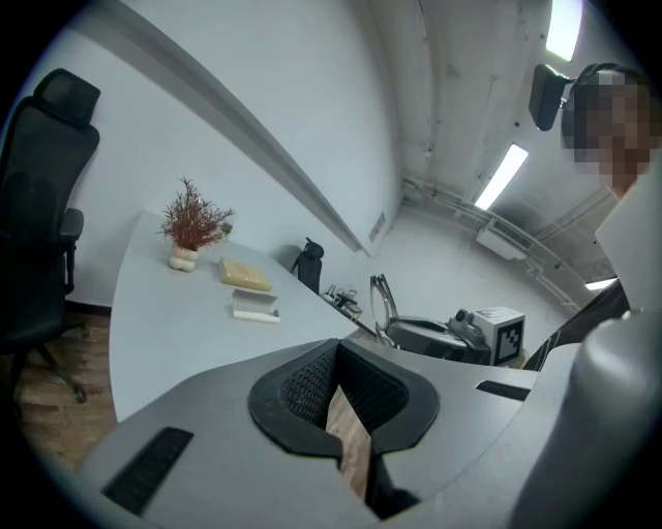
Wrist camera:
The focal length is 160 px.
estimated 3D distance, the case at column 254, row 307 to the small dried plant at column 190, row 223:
0.332 meters.
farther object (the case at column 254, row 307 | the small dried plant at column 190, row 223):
The case.
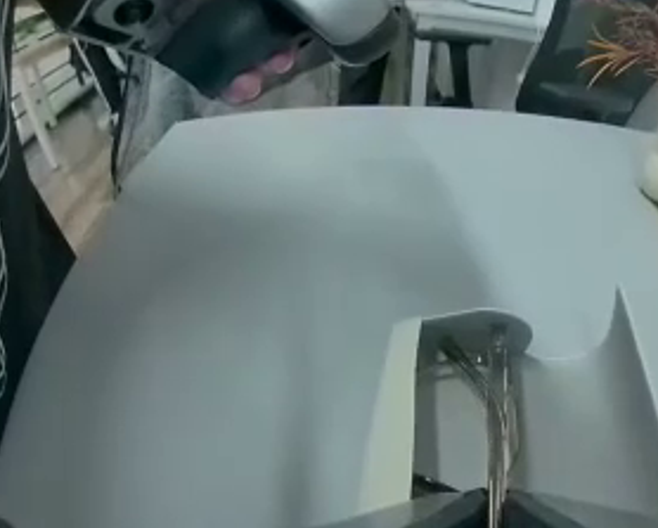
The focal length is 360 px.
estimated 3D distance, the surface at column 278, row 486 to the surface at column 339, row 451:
0.026 meters.
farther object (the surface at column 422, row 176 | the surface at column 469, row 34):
The surface at column 469, row 34.
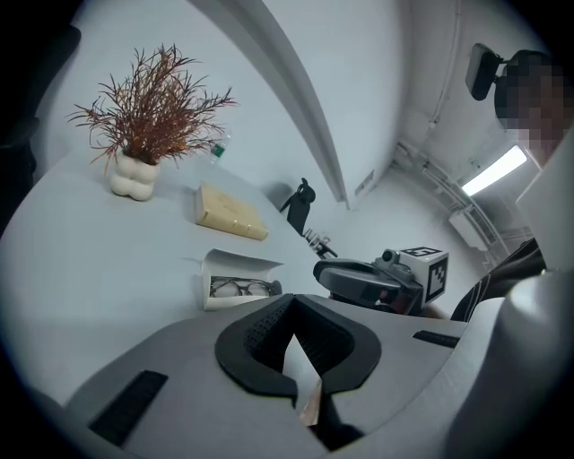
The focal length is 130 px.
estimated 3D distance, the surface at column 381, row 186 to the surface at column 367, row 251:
1.560 meters.
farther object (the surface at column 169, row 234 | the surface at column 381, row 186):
The surface at column 381, row 186.
